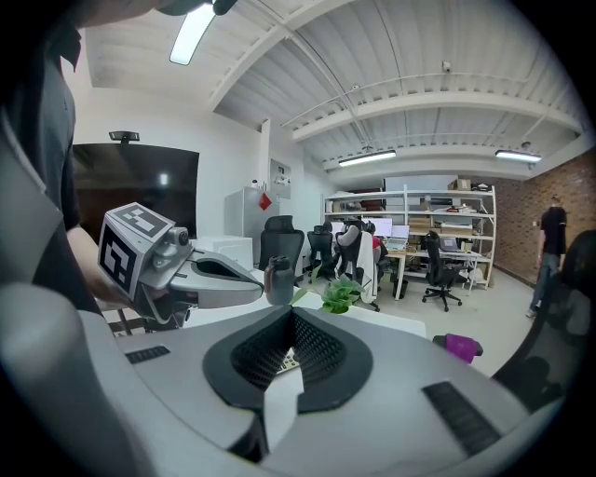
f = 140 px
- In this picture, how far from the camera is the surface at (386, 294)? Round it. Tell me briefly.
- Depth: 2.0 meters.
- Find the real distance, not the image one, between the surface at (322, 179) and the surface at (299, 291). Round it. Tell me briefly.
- Approximately 3.6 meters.
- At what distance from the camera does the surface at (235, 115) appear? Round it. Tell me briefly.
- I'd estimate 1.7 meters.
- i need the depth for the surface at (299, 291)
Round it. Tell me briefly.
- The camera is 0.5 meters from the surface at (299, 291).
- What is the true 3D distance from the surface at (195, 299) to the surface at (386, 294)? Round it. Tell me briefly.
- approx 2.6 meters
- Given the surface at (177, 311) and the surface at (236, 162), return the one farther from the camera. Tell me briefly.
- My answer is the surface at (236, 162).
